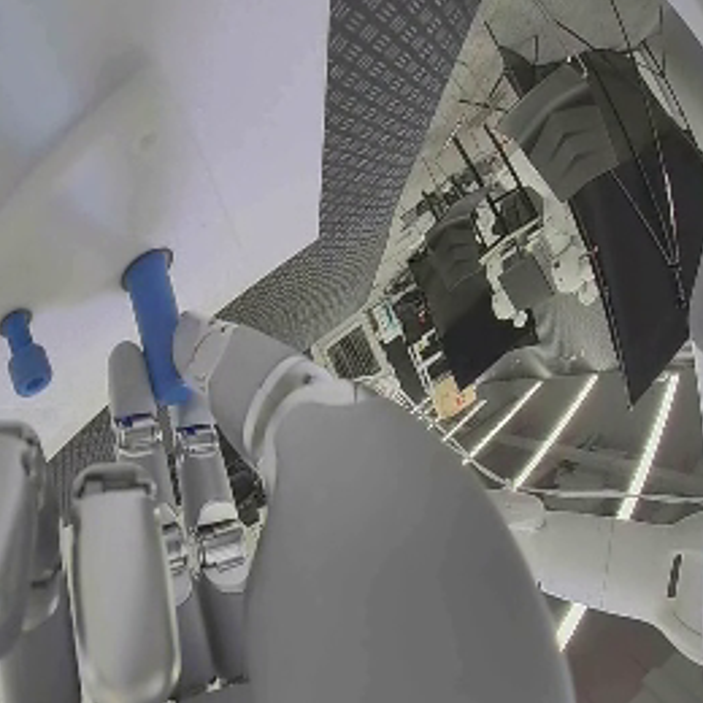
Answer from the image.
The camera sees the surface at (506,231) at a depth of 2.372 metres.
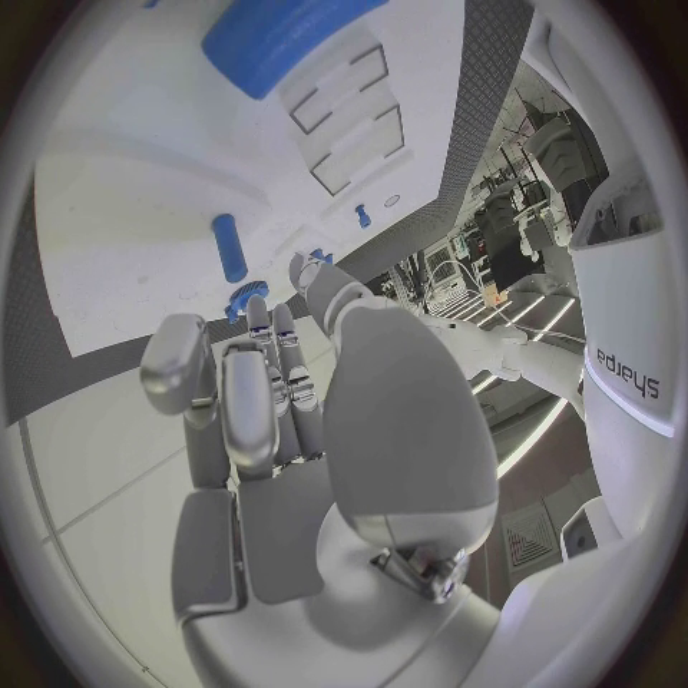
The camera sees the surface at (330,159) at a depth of 0.106 metres.
